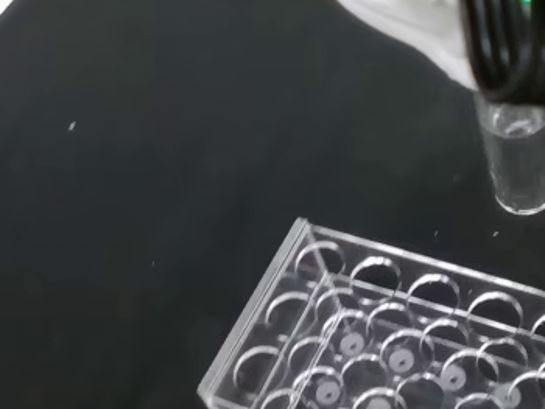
1. In this picture, how far from the camera is the surface at (251,384)? [inches] A rough figure will do.
Around 14 inches.
2. In this image, is the surface at (544,353) over 10 inches away from the camera? True or false?
true
3. the camera and the surface at (305,62) less than 40 inches apart? True or false?
true
4. The surface at (246,265) is how far from the camera? [inches] A rough figure will do.
Its depth is about 18 inches.
5. Depth ordering question: the surface at (494,282) in front of the surface at (195,80) relative to the camera? True or false?
true
6. Give the 3D distance separating the surface at (251,384) and the surface at (388,72). [inches] A rough figure will do.
It comes to 8 inches.
